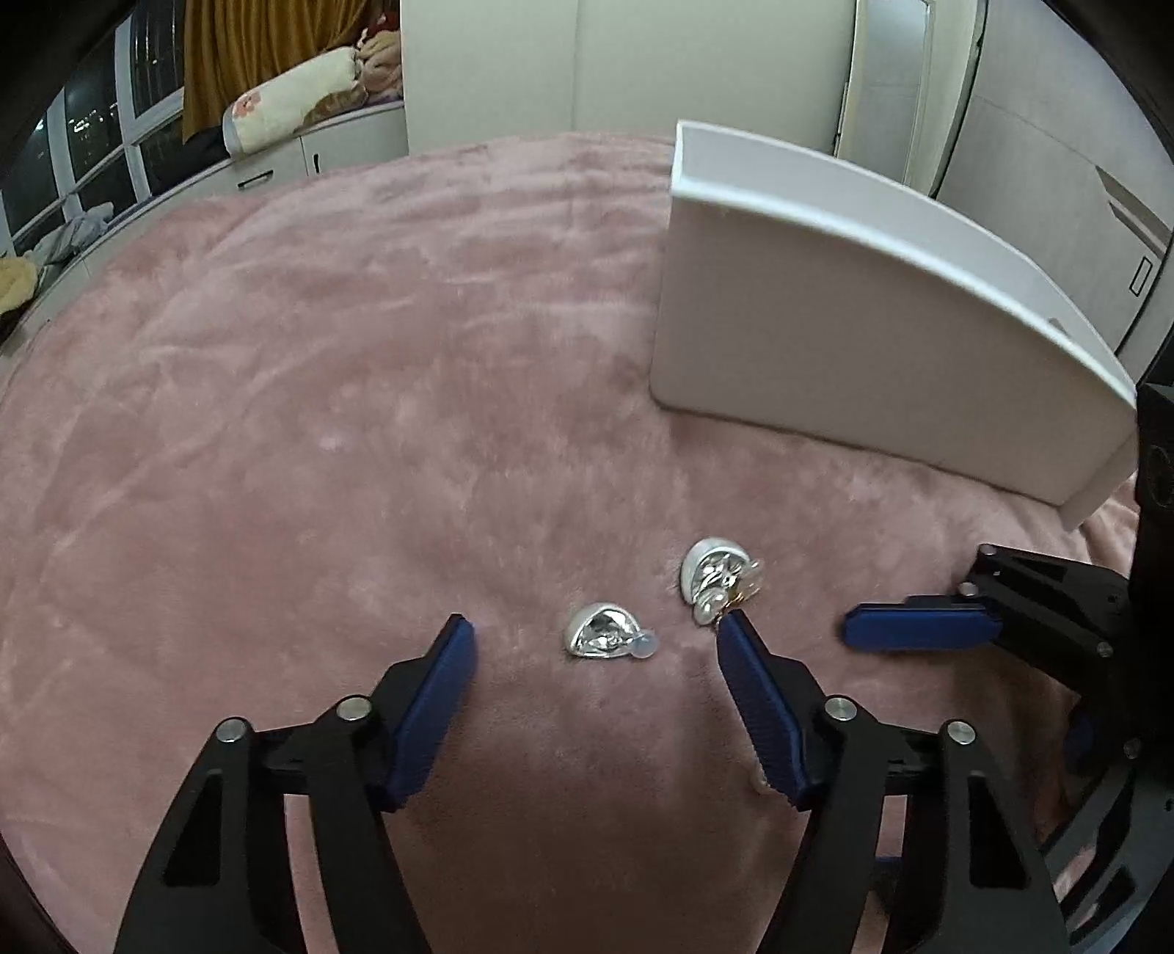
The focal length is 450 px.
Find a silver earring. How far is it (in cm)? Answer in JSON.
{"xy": [601, 630], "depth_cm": 13.1}
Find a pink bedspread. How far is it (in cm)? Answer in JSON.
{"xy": [344, 412], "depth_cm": 16.6}
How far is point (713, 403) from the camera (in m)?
0.176
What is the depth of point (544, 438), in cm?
16.8
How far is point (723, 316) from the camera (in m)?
0.140
